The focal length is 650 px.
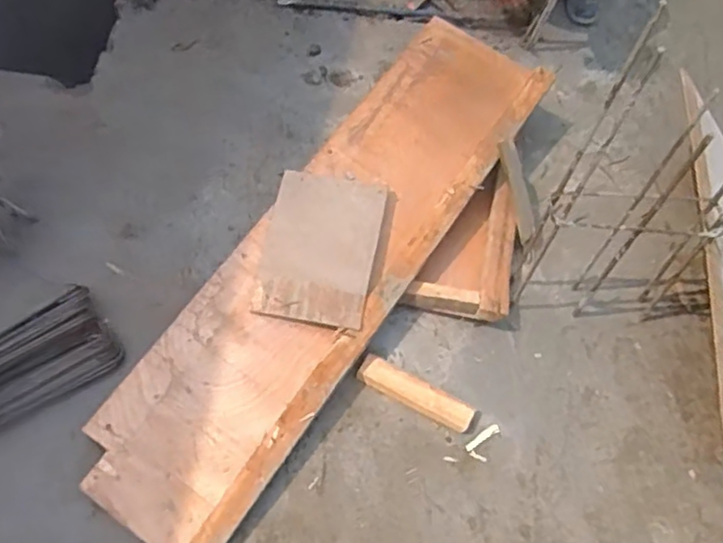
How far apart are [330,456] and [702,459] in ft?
2.79

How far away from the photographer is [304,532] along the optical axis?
1.35 m

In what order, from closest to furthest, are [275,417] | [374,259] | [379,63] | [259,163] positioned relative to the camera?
[275,417], [374,259], [259,163], [379,63]

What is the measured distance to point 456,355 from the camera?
1.63m

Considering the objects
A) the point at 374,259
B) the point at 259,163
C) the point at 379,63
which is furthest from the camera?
the point at 379,63

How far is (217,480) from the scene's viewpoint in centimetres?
136.5

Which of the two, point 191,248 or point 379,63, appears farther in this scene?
point 379,63

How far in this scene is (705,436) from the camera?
157.2cm

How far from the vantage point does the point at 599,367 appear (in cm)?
163.0

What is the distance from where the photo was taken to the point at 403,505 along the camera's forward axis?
141.2 centimetres

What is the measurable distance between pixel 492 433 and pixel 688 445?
0.45m

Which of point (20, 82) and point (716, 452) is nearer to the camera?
point (716, 452)

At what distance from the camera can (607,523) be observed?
144.2cm

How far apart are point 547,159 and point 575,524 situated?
1081 millimetres

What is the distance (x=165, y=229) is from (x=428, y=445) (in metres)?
0.90

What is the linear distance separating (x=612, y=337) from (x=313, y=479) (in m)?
0.83

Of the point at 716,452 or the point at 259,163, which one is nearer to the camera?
the point at 716,452

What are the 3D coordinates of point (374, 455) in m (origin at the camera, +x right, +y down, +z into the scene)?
(0.029, 0.416, 1.471)

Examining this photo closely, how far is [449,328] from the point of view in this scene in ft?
5.47

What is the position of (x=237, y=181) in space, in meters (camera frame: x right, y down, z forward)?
(-0.367, -0.264, 1.903)

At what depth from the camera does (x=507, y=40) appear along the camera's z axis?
2376 mm

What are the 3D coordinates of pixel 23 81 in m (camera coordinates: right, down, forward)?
(-1.114, -0.627, 2.086)

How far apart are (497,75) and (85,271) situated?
1.30m
